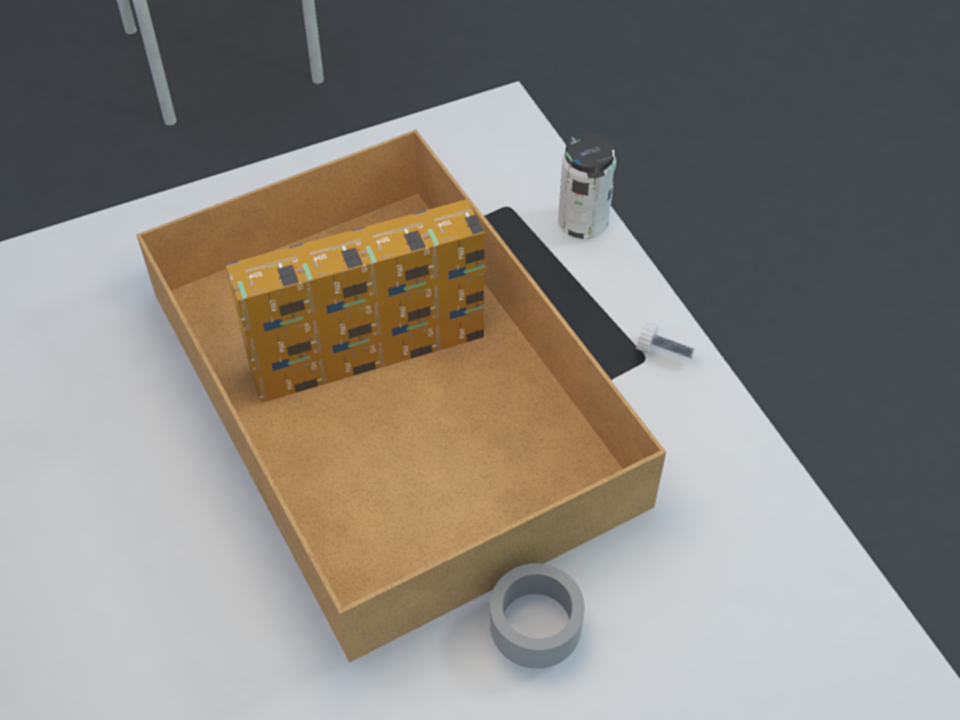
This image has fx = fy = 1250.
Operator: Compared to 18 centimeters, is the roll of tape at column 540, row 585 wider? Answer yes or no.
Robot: No.
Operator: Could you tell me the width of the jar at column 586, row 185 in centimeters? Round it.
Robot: 7 centimeters.
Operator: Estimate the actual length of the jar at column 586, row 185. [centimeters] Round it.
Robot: 15 centimeters.
